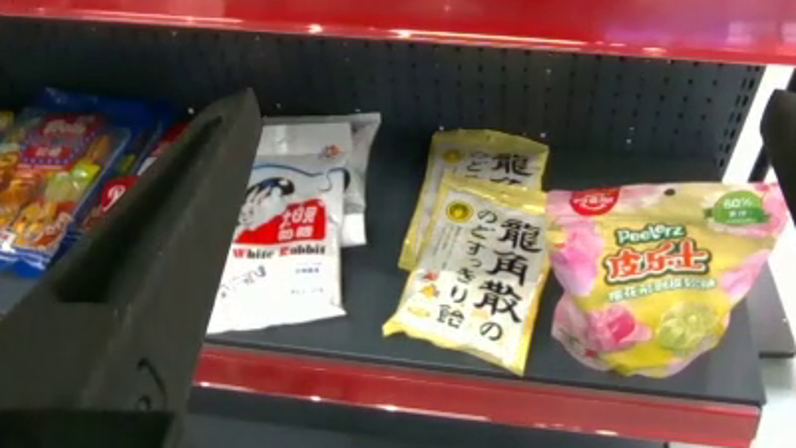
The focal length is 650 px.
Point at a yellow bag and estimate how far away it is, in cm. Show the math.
Location: (480, 275)
Endpoints: (419, 251), (542, 287)
Size in the image = √((542 - 419)² + (287 - 251)²) = 128 px
True size ≈ 12.2 cm
Depth = focal length · true size / size in the image = 650 · 12.2 / 128 = 62.0 cm
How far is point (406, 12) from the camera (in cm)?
28.0
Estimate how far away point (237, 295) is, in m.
0.62
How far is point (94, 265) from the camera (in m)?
0.08
